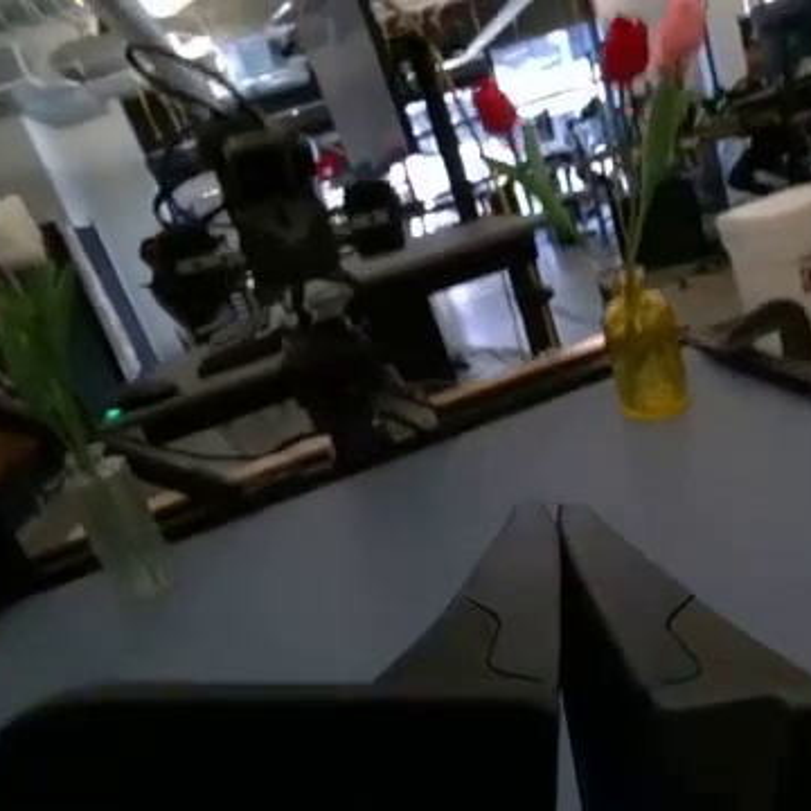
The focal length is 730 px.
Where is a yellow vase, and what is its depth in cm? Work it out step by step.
Position in the image: (643, 330)
Endpoints: (632, 271), (655, 417)
Apparent size = √((655 − 632)² + (417 − 271)²) = 148 px
Real size ≈ 13.1 cm
Distance from the camera = focal length × real size / apparent size = 730 × 13.1 / 148 = 64.6 cm
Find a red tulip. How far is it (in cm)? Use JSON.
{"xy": [627, 41], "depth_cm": 50.7}
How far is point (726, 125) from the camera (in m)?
4.57
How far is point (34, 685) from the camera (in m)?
0.54
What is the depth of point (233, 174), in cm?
57.1
